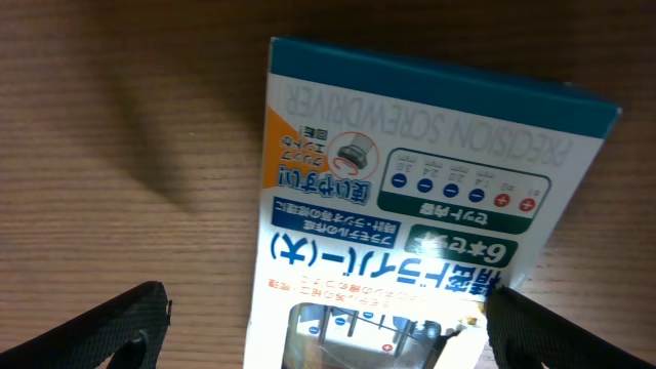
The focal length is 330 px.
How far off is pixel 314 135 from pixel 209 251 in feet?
0.250

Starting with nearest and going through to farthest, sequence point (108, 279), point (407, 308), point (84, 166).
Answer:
point (407, 308)
point (84, 166)
point (108, 279)

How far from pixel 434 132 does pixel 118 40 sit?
94 millimetres

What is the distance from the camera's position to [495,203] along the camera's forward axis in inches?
3.10

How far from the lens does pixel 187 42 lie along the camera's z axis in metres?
0.095

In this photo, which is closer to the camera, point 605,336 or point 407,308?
point 407,308

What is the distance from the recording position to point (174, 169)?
114mm

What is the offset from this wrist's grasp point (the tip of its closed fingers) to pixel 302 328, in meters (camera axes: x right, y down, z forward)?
(-0.008, 0.012, 0.011)

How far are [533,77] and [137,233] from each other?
14.3 cm

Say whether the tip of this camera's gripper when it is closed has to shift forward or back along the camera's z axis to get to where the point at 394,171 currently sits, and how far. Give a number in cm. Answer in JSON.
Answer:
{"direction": "back", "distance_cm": 1.7}

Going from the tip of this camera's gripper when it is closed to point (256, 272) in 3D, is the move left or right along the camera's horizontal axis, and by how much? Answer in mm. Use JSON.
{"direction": "left", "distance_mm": 20}

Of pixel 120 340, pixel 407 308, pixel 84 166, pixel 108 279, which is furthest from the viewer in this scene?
pixel 108 279

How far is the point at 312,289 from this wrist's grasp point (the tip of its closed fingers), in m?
0.006

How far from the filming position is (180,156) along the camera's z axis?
111 mm

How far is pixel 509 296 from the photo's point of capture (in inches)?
3.41

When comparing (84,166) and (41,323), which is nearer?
(84,166)

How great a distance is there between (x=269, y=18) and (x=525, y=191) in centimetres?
7.8

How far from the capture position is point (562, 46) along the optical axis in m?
0.084

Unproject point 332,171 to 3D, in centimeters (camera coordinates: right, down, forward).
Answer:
(0.1, -0.3, 7.9)

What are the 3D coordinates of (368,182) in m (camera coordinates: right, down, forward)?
(0.009, 0.000, 0.080)

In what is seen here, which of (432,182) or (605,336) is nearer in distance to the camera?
(432,182)

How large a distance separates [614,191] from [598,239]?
1.7 cm

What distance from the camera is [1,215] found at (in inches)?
5.25

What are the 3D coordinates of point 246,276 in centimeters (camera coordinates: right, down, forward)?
(-3.3, 3.6, 13.1)

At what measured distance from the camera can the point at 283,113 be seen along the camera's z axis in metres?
0.075

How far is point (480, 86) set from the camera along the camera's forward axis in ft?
0.225

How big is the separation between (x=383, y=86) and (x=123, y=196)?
10.4cm
